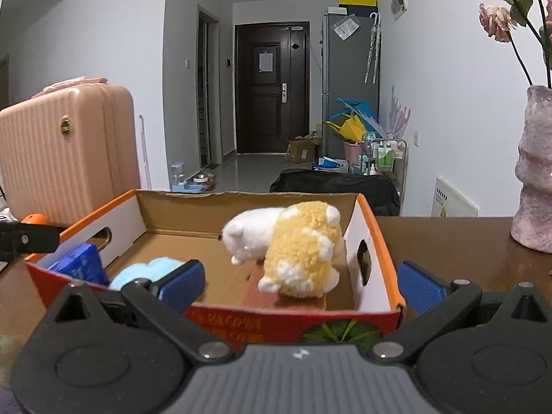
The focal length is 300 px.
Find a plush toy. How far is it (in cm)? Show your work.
Position in the image: (306, 233)
Edge pixels: (270, 243), (336, 254)
Size in the image = √((336 - 270)² + (254 - 243)²) = 67 px
Real size ≈ 5.3 cm
Distance from the camera = focal length × real size / size in the image = 300 × 5.3 / 67 = 23.7 cm
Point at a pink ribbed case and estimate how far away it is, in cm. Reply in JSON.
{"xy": [67, 156], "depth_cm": 33.5}
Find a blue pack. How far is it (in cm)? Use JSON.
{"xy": [81, 264], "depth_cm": 23.2}
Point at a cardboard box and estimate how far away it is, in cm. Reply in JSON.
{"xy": [147, 226], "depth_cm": 40.4}
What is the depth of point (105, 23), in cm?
209.6
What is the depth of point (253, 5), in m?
3.908
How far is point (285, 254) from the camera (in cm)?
21.8
